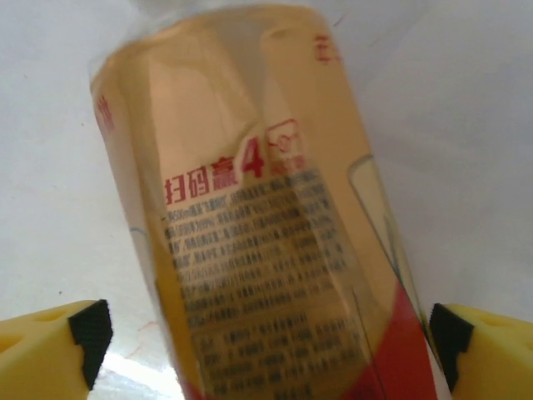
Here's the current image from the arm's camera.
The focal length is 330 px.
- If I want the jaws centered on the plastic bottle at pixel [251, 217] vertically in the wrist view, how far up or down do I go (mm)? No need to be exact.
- Go 43 mm up.
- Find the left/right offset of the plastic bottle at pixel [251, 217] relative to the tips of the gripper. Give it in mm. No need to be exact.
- My estimate is 4 mm left.
